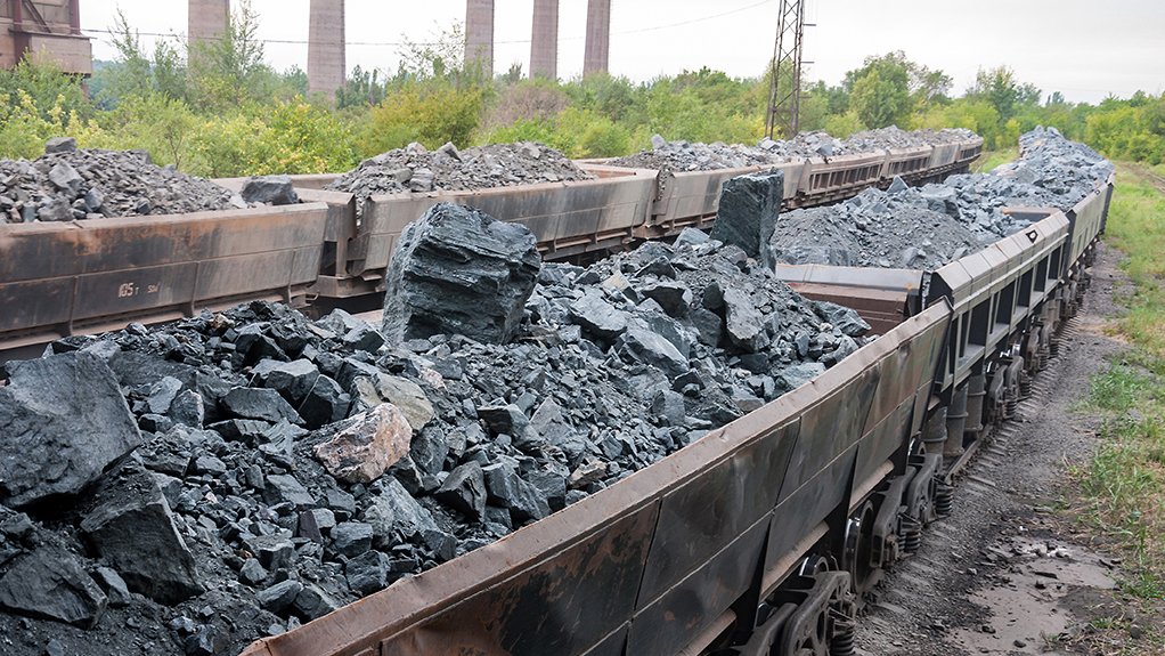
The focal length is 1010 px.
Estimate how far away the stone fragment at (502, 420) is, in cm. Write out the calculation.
Opposite edges: (479, 417), (528, 419)
Physical size: about 18.3 cm
Size in the image = sqrt((528 - 479)^2 + (419 - 417)^2) = 49 px
Distance from the camera = focal length * physical size / size in the image = 1010 * 18.3 / 49 = 377.2 cm
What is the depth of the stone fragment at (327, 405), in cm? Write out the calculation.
Opposite edges: (337, 383), (309, 427)
Physical size: about 17.7 cm
Size in the image = sqrt((337 - 309)^2 + (427 - 383)^2) = 52 px
Distance from the camera = focal length * physical size / size in the image = 1010 * 17.7 / 52 = 343.8 cm
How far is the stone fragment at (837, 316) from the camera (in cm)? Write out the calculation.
Opposite edges: (811, 301), (865, 334)
Physical size: about 41.6 cm
Size in the image = sqrt((865 - 811)^2 + (334 - 301)^2) = 63 px
Distance from the camera = focal length * physical size / size in the image = 1010 * 41.6 / 63 = 666.9 cm
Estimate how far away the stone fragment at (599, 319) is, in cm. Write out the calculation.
Opposite edges: (574, 301), (621, 334)
Physical size: about 29.3 cm
Size in the image = sqrt((621 - 574)^2 + (334 - 301)^2) = 57 px
Distance from the camera = focal length * physical size / size in the image = 1010 * 29.3 / 57 = 519.2 cm
